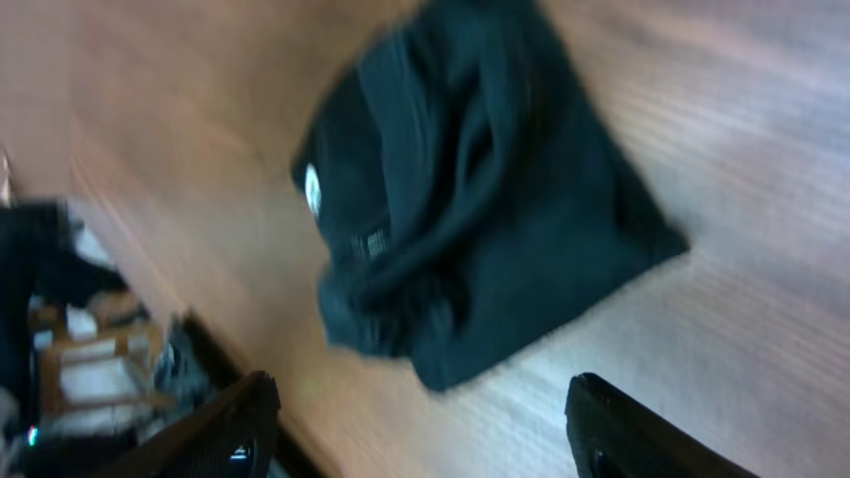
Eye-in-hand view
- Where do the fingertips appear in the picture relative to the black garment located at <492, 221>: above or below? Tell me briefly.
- The fingertips appear below the black garment located at <492, 221> in the picture.
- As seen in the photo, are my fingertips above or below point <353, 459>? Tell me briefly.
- In the photo, the fingertips are above point <353, 459>.
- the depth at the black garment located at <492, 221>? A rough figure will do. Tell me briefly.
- It's about 8 in away.
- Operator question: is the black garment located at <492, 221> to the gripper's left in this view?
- no
